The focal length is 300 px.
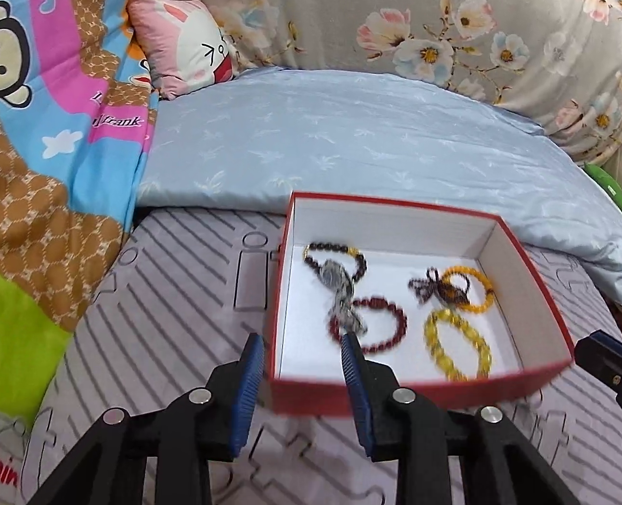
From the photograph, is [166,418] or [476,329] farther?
[476,329]

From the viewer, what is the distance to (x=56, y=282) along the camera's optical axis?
24.3 centimetres

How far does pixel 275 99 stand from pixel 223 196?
42.6 cm

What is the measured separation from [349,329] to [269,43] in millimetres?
1004

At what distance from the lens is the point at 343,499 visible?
0.138 metres

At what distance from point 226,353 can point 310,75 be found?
2.996 feet

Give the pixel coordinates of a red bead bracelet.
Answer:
(385, 330)

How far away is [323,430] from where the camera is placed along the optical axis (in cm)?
17.4

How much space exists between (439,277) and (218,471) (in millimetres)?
267

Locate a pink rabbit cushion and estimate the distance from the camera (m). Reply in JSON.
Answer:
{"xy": [185, 46], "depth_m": 0.601}

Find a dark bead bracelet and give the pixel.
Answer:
[334,248]

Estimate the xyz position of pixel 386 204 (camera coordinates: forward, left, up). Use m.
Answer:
(0.279, -0.073, 0.047)

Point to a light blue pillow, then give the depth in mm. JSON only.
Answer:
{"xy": [373, 143], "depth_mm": 462}

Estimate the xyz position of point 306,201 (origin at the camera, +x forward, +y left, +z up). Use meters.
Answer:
(0.279, 0.004, 0.049)

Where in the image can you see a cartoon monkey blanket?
(12, 143)

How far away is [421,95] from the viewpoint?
0.829 metres

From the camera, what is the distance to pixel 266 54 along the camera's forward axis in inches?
34.12

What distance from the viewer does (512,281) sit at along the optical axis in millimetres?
250

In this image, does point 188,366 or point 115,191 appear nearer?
point 188,366

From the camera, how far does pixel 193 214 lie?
338 millimetres

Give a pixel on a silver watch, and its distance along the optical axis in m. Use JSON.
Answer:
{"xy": [342, 294], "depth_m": 0.251}

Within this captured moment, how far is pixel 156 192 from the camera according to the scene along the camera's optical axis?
31.9cm

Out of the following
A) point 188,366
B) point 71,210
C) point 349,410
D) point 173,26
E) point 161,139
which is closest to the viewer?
point 349,410
